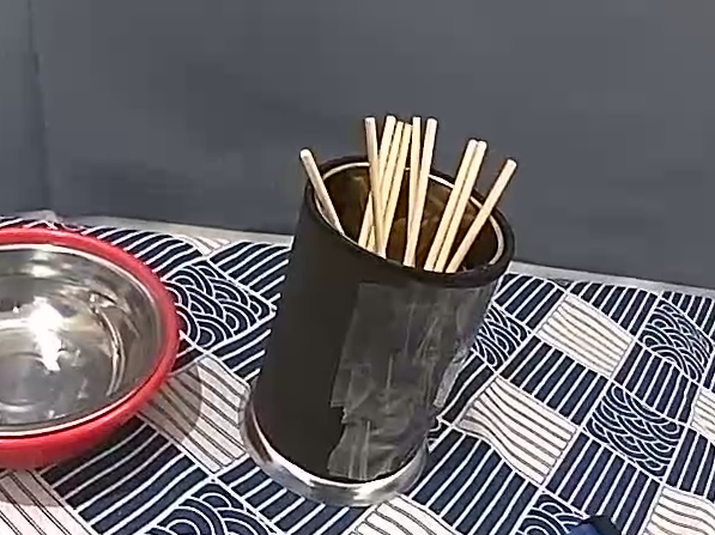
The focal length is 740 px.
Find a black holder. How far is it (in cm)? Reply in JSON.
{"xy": [371, 339], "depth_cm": 33.7}
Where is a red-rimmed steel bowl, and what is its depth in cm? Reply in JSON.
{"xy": [12, 350], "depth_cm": 43.1}
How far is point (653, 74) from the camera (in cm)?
50.3
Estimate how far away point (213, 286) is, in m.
0.538
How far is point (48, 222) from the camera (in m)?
0.559
